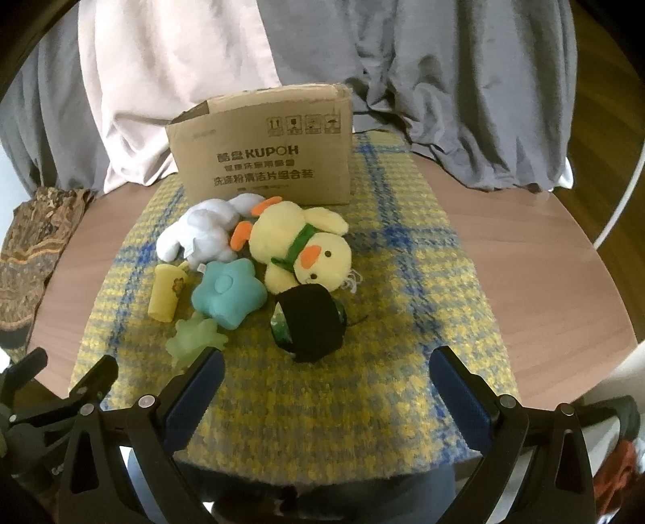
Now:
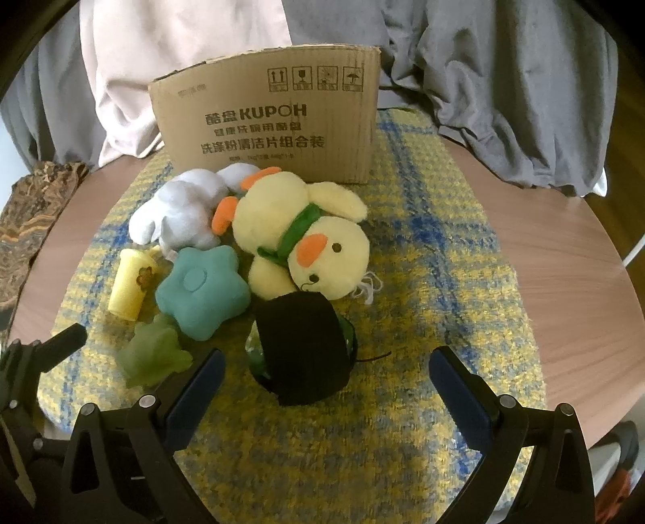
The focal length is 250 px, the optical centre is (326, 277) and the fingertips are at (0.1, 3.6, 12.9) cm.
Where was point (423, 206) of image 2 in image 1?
[394, 218]
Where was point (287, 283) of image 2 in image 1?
[293, 282]
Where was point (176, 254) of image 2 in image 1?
[205, 266]
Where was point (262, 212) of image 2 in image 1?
[272, 232]
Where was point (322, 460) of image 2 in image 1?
[329, 408]
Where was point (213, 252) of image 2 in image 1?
[235, 263]
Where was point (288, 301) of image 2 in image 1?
[300, 289]
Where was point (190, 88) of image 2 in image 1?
[202, 132]
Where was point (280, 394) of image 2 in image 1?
[297, 355]
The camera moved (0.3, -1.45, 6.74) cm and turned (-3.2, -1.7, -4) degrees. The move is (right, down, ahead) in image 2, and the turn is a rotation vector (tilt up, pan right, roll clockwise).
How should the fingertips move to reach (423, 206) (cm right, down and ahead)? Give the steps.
Same point in image 1: (394, 218)
Lens distortion: too large to triangulate
Estimated depth ~ 24.3 cm
Right of the camera ~ 10.3 cm
Down from the camera ~ -7.5 cm
Offset = (right, down, depth) - fingertips = (10.3, -7.5, 24.3) - (0.1, 3.6, 12.9) = (10.2, -11.1, 11.4) cm
Would the fingertips close on that exact spot? no
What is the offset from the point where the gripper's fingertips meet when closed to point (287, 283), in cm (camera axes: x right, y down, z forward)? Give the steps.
Same point in image 1: (293, 282)
Lens distortion: small
With the camera's turn undone = (293, 282) rotated by (3.2, 1.7, 4) degrees = (301, 266)
Shift in y = 266 - 283 = -17 px
Pixels from centre = 266 - 277 = -11 px
Depth = (focal length * move down - pixels from centre * move ahead) / shift = (250 * (-1.45) - (-11) * 6.74) / (-17) = (-362.5 - (-74.14)) / (-17) = -288.36 / (-17) = 17.0 cm
Right of the camera = (x - centre x) * depth / focal length = (287 - 326) * 17.0 / 250 = -2.7 cm
Down from the camera = (y - centre y) * depth / focal length = (283 - 277) * 17.0 / 250 = 0.4 cm
Offset = (right, down, depth) - fingertips = (-2.7, 0.4, 17.0) - (0.1, 3.6, 12.9) = (-2.8, -3.2, 4.1) cm
Would the fingertips close on that exact spot? no
